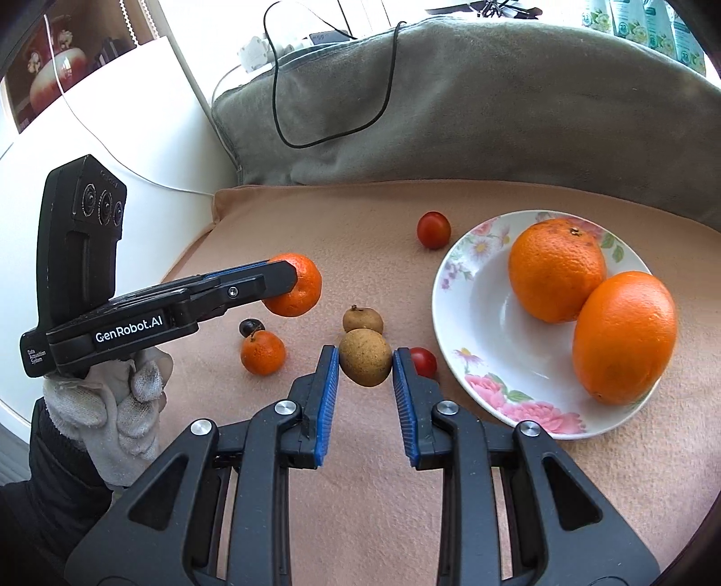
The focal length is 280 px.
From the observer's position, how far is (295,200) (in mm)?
389

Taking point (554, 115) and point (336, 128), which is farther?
point (336, 128)

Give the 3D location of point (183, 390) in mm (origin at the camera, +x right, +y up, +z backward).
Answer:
(-179, -106, -221)

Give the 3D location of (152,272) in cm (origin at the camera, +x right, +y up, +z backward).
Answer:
(-34.2, 2.1, -35.7)

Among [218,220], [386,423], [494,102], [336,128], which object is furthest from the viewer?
[218,220]

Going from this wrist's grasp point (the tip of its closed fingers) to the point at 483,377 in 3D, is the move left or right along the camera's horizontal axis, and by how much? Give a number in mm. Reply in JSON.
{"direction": "right", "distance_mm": 66}

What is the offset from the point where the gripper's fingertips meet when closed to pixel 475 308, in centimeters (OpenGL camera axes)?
(7.6, 2.1, -5.0)

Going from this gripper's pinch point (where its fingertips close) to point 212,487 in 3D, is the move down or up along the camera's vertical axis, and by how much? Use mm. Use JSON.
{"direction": "down", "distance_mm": 17}

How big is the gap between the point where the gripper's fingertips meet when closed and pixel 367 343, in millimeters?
16

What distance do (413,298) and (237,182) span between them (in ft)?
1.388

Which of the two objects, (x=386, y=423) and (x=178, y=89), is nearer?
(x=386, y=423)

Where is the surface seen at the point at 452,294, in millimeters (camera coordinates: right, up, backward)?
(60, -6, -179)

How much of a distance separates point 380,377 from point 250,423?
61mm

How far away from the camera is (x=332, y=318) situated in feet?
0.756

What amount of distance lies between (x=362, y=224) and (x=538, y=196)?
7.64 inches

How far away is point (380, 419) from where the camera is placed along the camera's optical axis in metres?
0.160

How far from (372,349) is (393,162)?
0.232m

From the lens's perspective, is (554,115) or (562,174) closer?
(554,115)

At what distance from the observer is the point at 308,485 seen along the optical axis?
140 mm

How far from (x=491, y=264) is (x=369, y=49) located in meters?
0.240

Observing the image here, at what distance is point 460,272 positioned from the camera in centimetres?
19.0

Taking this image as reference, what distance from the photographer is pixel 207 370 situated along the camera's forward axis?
230 mm

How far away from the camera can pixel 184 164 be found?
0.366m

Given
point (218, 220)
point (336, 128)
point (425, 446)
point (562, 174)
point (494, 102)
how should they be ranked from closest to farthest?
1. point (425, 446)
2. point (494, 102)
3. point (562, 174)
4. point (336, 128)
5. point (218, 220)

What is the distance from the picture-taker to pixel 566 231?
0.447 feet

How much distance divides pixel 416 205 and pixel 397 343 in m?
0.162

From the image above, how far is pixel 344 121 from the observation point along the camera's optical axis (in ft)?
0.908
